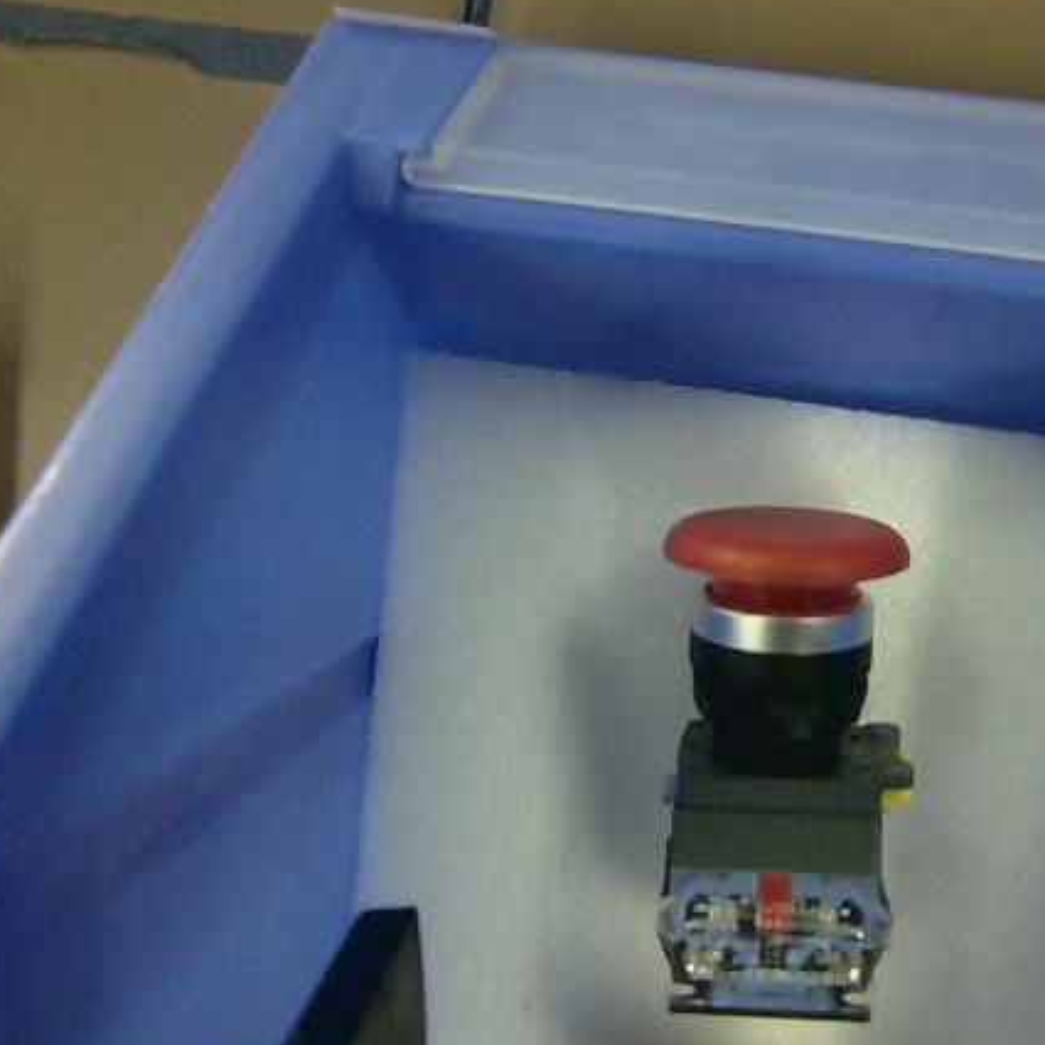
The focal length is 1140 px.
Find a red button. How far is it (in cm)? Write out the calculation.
Pixel: (785, 561)
Endpoints: (674, 561), (908, 561)
Size in pixels = 908 - 674 = 234 px
Actual size: about 3.7 cm
Depth = focal length * actual size / size in pixels = 1140 * 3.7 / 234 = 18.0 cm
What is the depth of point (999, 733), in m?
0.20
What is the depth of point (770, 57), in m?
0.22
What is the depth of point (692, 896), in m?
0.18
